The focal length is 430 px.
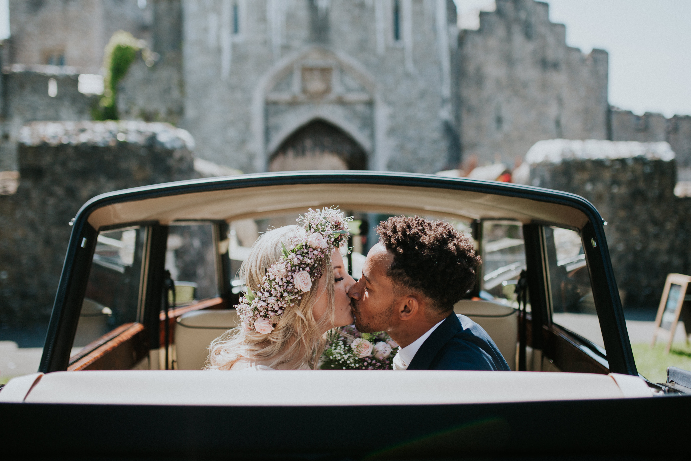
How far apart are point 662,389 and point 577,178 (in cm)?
791

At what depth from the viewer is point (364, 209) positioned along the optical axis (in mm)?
3161

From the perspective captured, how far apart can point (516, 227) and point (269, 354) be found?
227 cm

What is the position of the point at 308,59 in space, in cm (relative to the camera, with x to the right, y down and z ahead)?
(-143, -664, 1656)

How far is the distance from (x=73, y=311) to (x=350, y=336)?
1380 millimetres

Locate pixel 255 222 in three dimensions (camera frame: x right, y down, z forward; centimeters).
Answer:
(-202, -17, 958)

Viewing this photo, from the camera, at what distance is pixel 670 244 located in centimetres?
820

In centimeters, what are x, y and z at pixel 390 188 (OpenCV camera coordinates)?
(21, -19, 195)

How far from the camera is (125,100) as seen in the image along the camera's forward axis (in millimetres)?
15719

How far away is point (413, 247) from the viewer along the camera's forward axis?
1.64m

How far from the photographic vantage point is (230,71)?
16107mm

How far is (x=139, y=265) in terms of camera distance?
3203mm

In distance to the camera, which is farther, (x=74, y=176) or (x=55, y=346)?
(x=74, y=176)

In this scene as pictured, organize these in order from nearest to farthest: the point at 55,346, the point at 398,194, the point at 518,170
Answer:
the point at 55,346 < the point at 398,194 < the point at 518,170

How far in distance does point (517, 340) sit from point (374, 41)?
51.8ft

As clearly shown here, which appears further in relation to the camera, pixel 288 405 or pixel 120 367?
pixel 120 367

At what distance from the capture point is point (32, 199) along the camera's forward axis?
7254 millimetres

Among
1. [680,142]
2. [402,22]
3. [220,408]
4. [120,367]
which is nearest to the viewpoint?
[220,408]

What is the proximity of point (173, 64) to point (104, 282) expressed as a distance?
1529cm

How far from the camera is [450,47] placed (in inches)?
694

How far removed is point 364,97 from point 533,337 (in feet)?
49.3

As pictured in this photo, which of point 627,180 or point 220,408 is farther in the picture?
point 627,180

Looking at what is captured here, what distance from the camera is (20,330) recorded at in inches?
264
